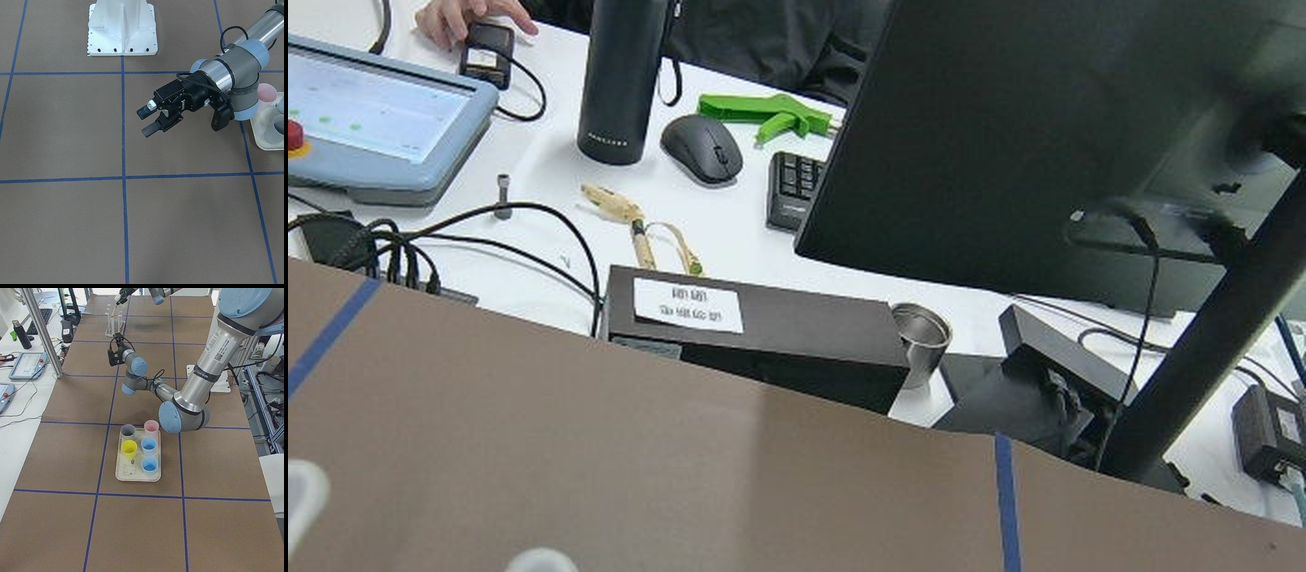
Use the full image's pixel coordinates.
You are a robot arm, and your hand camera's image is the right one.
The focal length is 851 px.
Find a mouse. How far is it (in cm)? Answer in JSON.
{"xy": [701, 147], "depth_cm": 89.8}
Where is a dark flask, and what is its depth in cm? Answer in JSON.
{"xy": [621, 49], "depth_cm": 80.2}
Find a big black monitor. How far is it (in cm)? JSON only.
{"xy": [1047, 106], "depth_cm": 50.7}
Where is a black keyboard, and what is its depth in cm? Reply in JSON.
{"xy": [795, 192], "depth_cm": 88.7}
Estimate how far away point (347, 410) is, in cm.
44.1
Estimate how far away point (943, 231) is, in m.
0.572
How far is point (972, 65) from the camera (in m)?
0.485
